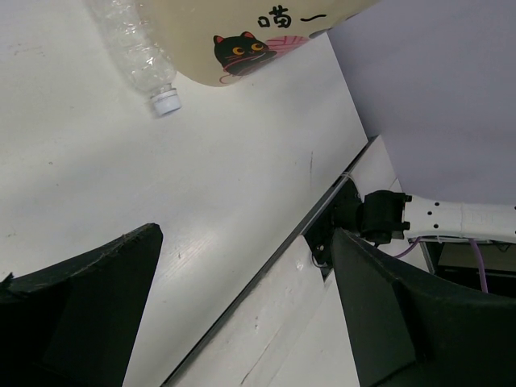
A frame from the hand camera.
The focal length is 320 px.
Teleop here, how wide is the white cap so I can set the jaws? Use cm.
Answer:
About 3.0 cm.
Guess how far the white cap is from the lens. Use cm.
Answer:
About 36.0 cm.
